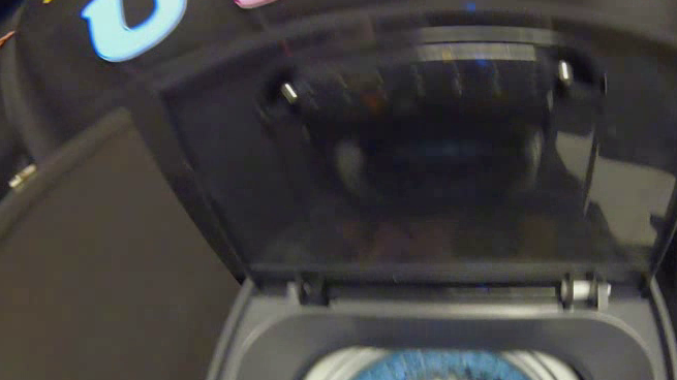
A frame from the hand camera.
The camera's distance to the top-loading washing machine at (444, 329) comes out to 0.27 m.
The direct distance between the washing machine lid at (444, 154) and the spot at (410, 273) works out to 0.14 m.
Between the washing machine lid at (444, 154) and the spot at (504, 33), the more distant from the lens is the washing machine lid at (444, 154).
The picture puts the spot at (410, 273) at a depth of 0.30 m.
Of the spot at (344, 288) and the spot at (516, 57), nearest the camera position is the spot at (516, 57).
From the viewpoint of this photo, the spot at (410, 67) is 0.19 m away.
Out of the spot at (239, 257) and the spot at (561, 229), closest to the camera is the spot at (561, 229).
